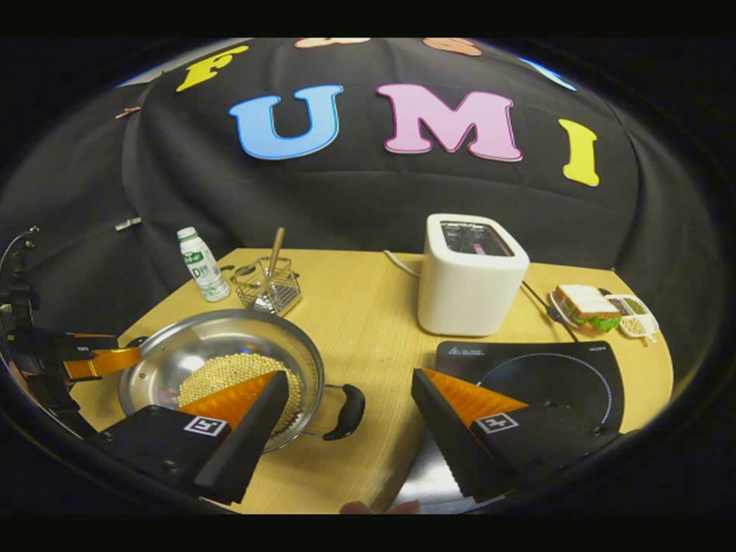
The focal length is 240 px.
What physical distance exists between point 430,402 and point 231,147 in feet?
2.702

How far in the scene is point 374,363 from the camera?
30.4 cm

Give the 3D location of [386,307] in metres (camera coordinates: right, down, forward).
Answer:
(0.034, 0.063, 0.421)

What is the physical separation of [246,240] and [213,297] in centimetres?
37.5

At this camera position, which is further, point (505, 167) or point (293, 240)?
point (293, 240)

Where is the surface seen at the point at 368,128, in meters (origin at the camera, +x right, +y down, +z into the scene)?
(0.012, -0.430, 0.475)

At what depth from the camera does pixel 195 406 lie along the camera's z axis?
70mm

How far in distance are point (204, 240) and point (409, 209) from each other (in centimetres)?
69.3

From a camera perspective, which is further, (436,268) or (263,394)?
(436,268)

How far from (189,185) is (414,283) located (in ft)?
2.508

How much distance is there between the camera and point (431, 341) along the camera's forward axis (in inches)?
12.89

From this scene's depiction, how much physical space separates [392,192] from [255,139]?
1.491 ft

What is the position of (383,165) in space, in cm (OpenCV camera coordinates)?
(4.6, -32.5, 54.2)

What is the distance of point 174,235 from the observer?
1.969ft

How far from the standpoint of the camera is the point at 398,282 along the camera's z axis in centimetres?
49.1

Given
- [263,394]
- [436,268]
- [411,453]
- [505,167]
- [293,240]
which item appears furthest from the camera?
[293,240]

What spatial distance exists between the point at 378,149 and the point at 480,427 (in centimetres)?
62.4

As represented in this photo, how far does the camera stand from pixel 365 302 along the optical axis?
43.6 cm

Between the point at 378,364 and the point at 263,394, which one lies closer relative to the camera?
the point at 263,394

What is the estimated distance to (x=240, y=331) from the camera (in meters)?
0.278

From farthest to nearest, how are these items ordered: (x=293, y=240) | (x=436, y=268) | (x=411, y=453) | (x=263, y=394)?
(x=293, y=240) > (x=436, y=268) > (x=411, y=453) > (x=263, y=394)

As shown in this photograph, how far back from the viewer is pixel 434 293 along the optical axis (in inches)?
11.20

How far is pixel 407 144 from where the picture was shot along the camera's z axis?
481 millimetres
